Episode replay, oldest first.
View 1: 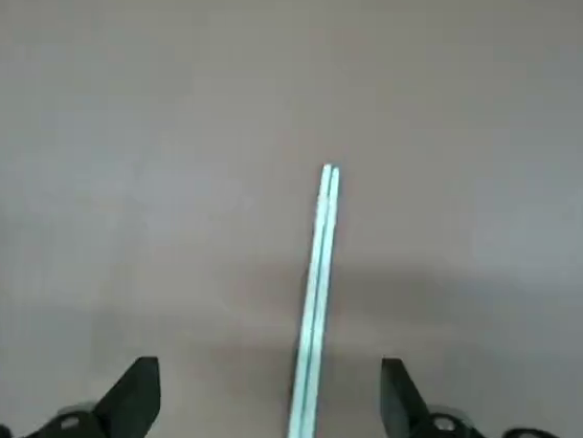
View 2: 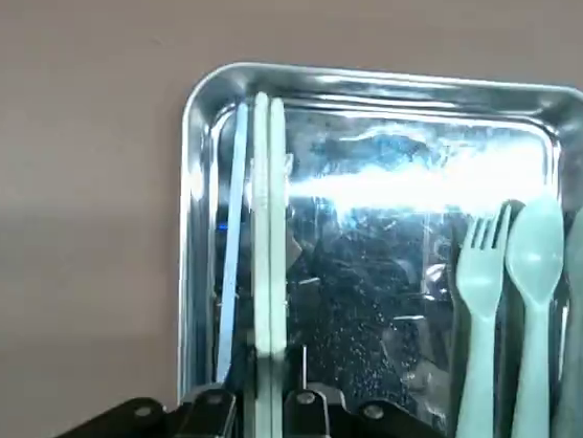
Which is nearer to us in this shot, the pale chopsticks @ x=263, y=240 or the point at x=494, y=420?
the pale chopsticks @ x=263, y=240
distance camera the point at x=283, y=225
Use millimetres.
about 152 mm
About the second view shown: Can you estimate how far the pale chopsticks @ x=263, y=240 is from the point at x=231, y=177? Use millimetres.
about 53 mm
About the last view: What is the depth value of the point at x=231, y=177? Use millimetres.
about 192 mm
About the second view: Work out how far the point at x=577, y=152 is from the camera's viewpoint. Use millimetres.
about 203 mm
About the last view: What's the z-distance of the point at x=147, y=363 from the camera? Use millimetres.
about 195 mm
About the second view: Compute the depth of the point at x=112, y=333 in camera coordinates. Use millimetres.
about 193 mm
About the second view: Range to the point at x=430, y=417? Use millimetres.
about 203 mm
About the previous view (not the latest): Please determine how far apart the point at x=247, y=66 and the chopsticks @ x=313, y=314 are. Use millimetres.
about 163 mm
